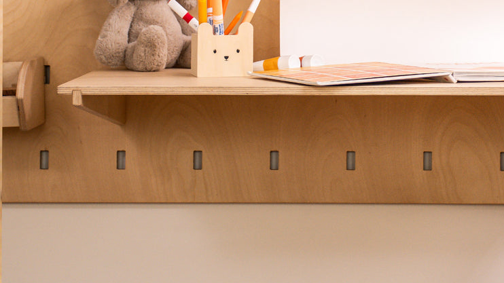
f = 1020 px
check: width of the bear face pencil holder < 0.2 ft? (Y/N)
Answer:
N
How far does the bear face pencil holder lie from the point of view of this shot?
Answer:
4.7 ft
